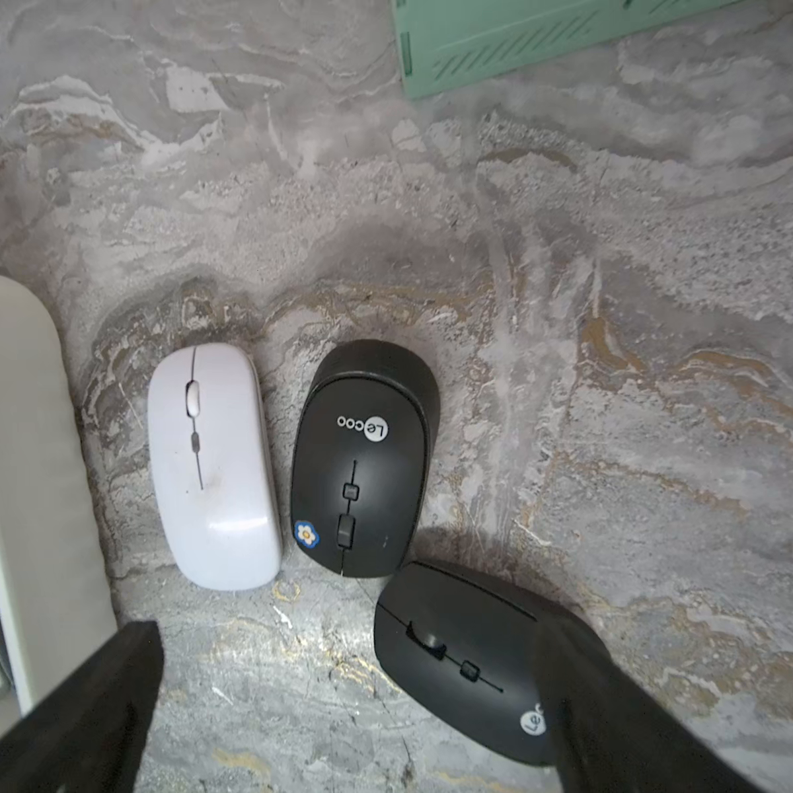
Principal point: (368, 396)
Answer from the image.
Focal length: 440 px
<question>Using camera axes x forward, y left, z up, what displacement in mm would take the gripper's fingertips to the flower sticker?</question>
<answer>[105, 20, -10]</answer>
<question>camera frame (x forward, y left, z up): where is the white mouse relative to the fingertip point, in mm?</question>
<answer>[104, 63, 18]</answer>
